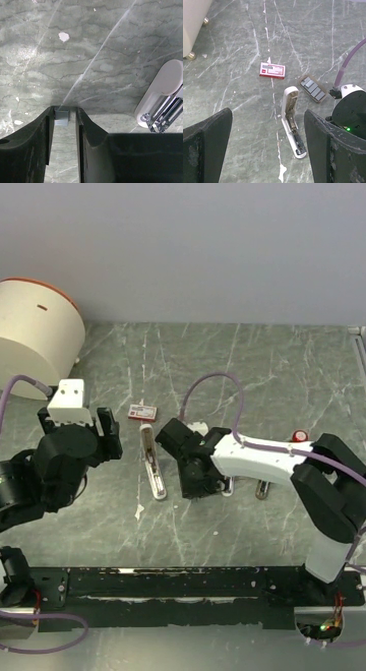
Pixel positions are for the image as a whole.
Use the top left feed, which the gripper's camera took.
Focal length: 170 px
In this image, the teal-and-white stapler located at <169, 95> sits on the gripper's right.
